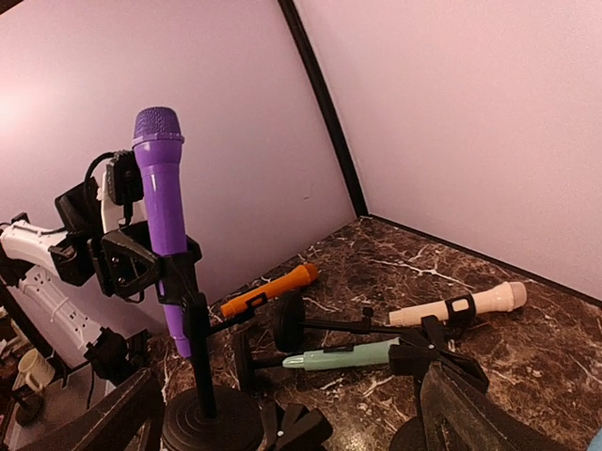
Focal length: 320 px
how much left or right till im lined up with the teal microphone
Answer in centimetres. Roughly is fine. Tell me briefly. Around 9 cm right.
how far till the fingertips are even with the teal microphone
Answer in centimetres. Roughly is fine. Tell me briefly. Approximately 26 cm.
